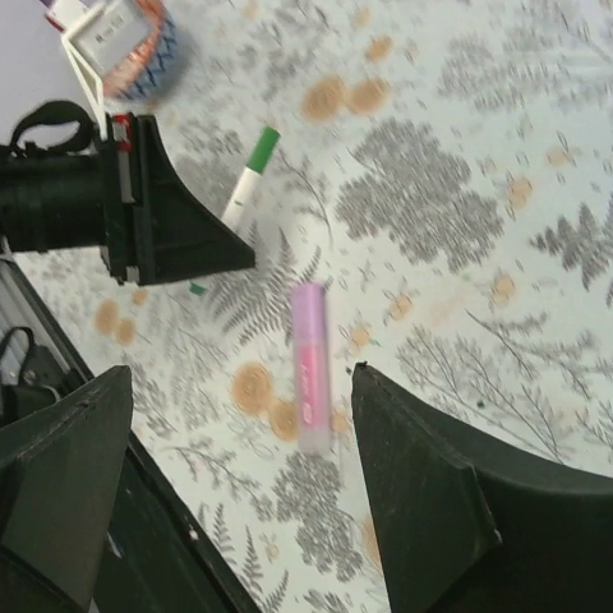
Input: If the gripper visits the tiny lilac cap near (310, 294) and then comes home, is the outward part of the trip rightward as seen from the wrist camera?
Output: yes
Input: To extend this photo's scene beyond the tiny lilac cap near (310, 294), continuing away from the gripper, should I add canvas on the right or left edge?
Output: right
